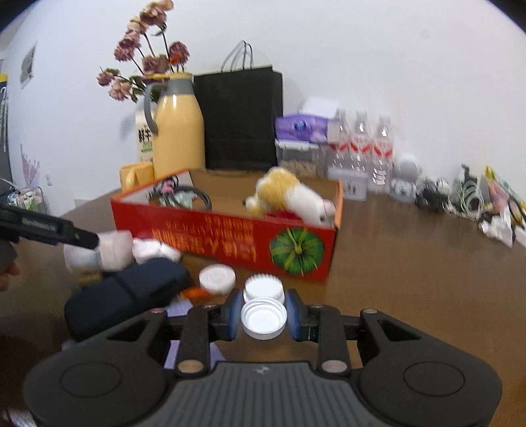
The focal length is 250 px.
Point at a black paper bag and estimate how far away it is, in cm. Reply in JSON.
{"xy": [240, 102], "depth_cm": 57.3}
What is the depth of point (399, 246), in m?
0.35
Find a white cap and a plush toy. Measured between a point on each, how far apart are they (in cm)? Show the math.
White cap: at (216, 278), depth ≈ 26.0 cm
Plush toy: at (278, 191), depth ≈ 32.3 cm
Gap in the image plane ≈ 12.7 cm
Depth gap = 32.3 - 26.0 = 6.3 cm
Distance = √(gap in the image plane² + depth gap²) = √(12.7² + 6.3²) = 14.2 cm
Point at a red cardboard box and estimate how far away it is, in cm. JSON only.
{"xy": [223, 233], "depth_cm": 27.7}
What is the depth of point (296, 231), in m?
0.25
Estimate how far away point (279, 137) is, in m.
0.57
